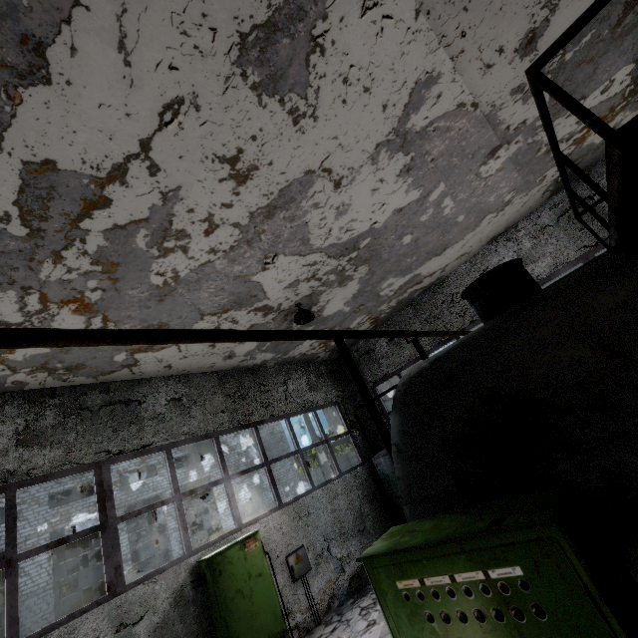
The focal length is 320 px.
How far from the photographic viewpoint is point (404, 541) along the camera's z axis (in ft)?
6.83

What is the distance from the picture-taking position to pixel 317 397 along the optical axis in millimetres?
12086

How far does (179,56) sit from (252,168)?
149cm

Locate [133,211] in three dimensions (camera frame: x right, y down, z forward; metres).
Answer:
(-2.47, -1.43, 4.25)

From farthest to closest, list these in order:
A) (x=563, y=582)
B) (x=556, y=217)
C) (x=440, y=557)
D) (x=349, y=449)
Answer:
(x=349, y=449) > (x=556, y=217) > (x=440, y=557) > (x=563, y=582)

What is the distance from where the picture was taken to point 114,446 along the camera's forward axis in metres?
7.12

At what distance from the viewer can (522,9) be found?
159 inches

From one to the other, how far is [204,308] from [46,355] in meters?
2.97

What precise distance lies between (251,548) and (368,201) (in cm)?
795

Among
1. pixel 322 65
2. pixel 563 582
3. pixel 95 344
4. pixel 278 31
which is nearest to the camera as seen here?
pixel 563 582

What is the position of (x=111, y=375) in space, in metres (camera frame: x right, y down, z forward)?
(-4.96, 1.34, 7.61)

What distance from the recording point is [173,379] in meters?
8.89

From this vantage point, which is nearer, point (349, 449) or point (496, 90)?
point (496, 90)

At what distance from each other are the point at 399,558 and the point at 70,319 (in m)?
6.10

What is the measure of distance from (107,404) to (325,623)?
7312mm

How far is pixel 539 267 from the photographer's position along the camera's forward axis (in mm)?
9141

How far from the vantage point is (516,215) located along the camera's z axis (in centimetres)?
912

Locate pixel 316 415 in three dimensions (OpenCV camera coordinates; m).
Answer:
(-0.09, 3.49, 11.59)

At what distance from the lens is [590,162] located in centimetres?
821

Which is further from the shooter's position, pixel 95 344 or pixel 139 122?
pixel 139 122

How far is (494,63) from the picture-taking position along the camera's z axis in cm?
454

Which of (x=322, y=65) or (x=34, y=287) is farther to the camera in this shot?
(x=34, y=287)

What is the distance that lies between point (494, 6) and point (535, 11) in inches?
29.5
